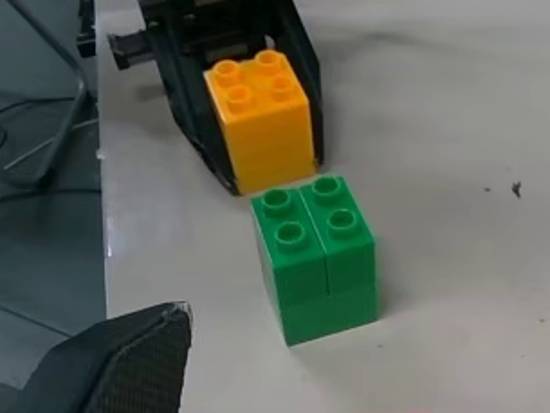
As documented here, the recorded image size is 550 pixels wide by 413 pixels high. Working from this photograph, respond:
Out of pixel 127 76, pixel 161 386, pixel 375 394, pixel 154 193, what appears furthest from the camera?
pixel 127 76

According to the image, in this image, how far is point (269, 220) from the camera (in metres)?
0.211

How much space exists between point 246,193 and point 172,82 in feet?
0.167

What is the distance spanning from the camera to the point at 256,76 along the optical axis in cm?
26.2

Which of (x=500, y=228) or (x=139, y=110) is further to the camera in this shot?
(x=139, y=110)

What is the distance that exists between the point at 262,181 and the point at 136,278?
0.190ft

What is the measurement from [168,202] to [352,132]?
79mm

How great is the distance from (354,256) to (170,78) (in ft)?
0.386

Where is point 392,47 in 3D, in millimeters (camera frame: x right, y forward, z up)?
(56, 338, 75)

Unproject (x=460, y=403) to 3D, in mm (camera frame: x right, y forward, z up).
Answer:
(53, 196, -56)

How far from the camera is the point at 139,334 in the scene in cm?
8.4

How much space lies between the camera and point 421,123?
293mm

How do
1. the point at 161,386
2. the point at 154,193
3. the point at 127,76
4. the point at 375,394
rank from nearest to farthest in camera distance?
the point at 161,386 → the point at 375,394 → the point at 154,193 → the point at 127,76

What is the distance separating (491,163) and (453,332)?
8.3 centimetres

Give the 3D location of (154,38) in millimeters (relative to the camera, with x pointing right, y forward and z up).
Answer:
(-47, 293, 66)

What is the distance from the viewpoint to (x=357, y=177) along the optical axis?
0.273 meters

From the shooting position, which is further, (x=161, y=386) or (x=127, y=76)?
(x=127, y=76)

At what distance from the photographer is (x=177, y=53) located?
0.286 m

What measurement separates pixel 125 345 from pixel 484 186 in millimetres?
204

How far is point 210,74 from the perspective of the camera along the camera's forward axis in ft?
0.881

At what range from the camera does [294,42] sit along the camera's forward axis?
0.290m

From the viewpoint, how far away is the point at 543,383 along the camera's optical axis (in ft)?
0.642
